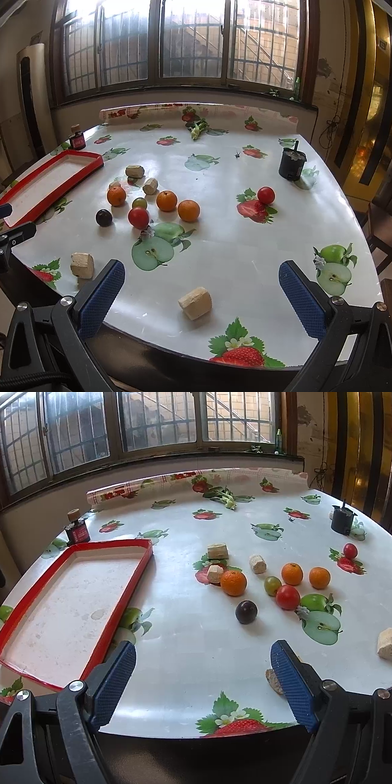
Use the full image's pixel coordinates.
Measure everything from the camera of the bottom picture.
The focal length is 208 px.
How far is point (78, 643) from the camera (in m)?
0.230
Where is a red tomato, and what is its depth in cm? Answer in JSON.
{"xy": [287, 597], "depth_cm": 25.0}
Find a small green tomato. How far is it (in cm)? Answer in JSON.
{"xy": [272, 585], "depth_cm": 27.5}
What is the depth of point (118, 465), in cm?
121.1
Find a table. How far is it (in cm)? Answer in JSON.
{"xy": [179, 652], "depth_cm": 22.3}
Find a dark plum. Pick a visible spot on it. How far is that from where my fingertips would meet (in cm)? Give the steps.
Where the fingertips would meet: pixel (202, 641), depth ≈ 13.1 cm
Dark plum: pixel (246, 612), depth ≈ 23.9 cm
Ahead = object depth - fingertip depth = 23.9 - 13.1 = 10.8 cm
Right of the fingertips ≈ 5.2 cm
Down from the fingertips ≈ -0.5 cm
Distance = √(ahead² + right² + down²) = √(10.8² + 5.2² + (-0.5)²) = 12.0 cm
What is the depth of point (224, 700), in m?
0.177
